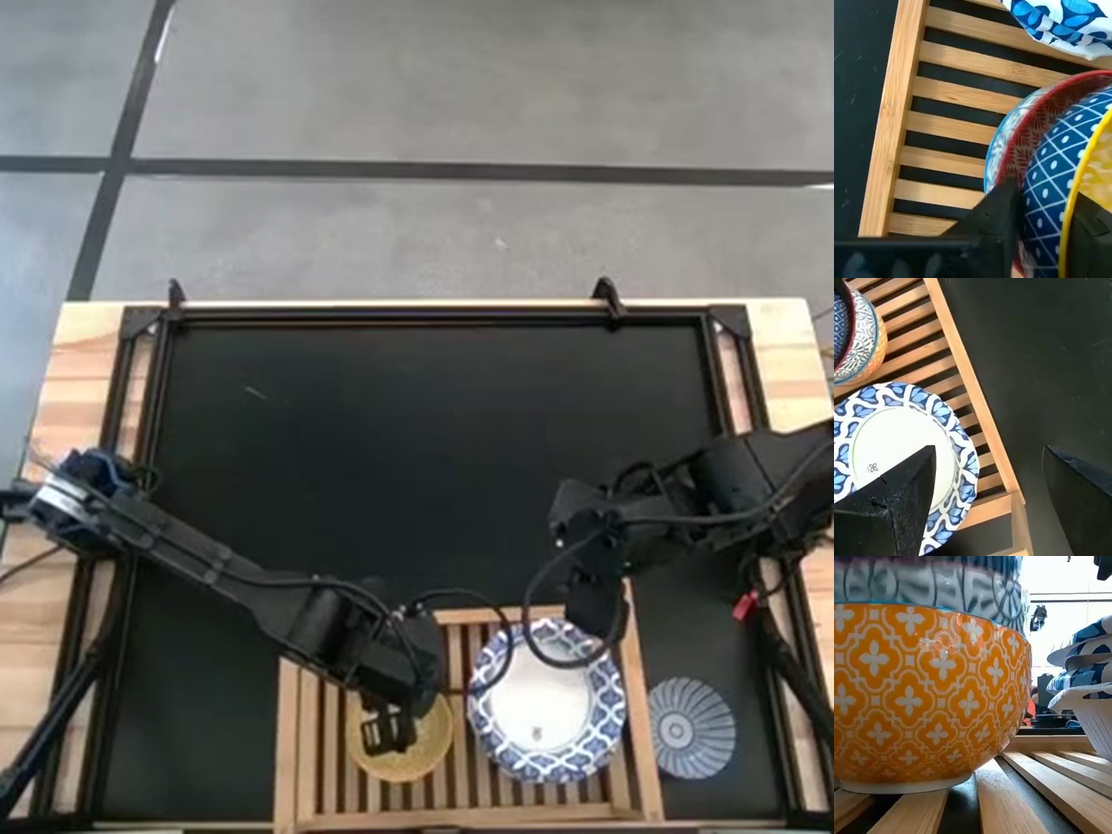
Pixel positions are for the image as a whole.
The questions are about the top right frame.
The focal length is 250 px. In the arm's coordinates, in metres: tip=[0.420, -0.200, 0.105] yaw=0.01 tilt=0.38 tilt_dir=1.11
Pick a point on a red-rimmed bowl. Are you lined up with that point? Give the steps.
Red-rimmed bowl: pixel (1024, 147)
Going straight down, the gripper lands at: (999, 163)
Gap right in the image ≈ -0.002 m
Gap up in the image ≈ 0.017 m
Image right, in the arm's axes = (cos(yaw), sin(yaw)) = (cos(0.01), sin(0.01)) = (1.000, 0.010)
Image up, in the arm's axes = (-sin(yaw), cos(yaw)) = (-0.010, 1.000)
Move = gap right × image right + gap up × image up = -0.002 × (1.000, 0.010) + 0.017 × (-0.010, 1.000) = (-0.002, 0.017) m
Goal = tip + move = (0.420, -0.200) + (-0.002, 0.017) = (0.418, -0.183) m
Length of the move = √((-0.002)² + 0.017²) = 0.017 m
Lined up (within 0.02 m)? 0.017 < 0.02, so yes
